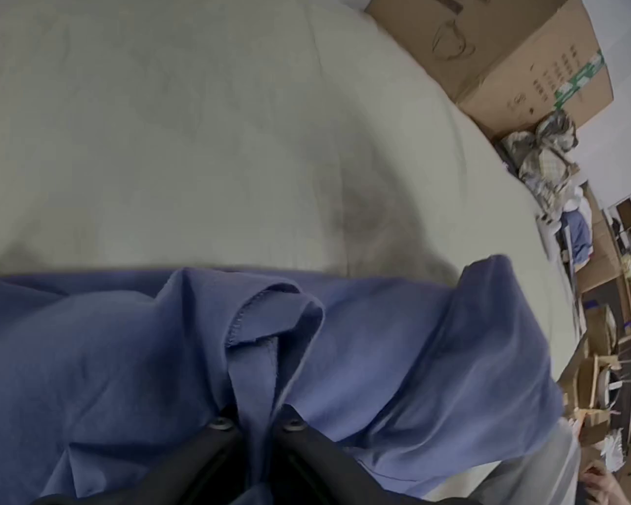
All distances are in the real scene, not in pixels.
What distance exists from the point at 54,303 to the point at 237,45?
311 millimetres

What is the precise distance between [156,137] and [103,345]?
13.8 centimetres

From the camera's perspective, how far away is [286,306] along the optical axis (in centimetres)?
11.5

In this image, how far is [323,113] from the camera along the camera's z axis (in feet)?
0.82

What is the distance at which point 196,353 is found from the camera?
0.335 feet

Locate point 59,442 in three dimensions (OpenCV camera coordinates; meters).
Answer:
(-0.106, 0.080, 0.062)

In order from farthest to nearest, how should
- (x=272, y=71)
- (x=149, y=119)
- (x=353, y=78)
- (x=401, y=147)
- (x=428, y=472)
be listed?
(x=353, y=78) > (x=401, y=147) > (x=272, y=71) > (x=149, y=119) > (x=428, y=472)

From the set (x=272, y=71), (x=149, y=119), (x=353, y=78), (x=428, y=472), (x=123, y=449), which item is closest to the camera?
(x=123, y=449)

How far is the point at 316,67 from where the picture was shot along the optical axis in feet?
0.97

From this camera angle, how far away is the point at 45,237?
0.322 ft

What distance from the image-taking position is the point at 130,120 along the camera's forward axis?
152 millimetres

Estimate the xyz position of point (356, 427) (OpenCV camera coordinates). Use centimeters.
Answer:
(2.5, 8.7, 12.2)

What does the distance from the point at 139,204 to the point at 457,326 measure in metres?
0.19

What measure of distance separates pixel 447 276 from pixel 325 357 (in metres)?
0.17

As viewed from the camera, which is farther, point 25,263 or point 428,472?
point 428,472

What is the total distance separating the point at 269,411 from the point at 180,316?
56mm

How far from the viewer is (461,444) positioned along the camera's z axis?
12.3 centimetres

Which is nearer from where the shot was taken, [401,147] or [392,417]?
[392,417]

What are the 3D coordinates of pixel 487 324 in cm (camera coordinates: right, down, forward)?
(9.7, 3.6, 13.4)

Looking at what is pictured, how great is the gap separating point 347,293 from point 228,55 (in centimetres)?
26.3

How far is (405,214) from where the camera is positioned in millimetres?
239

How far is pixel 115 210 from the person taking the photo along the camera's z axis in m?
0.12
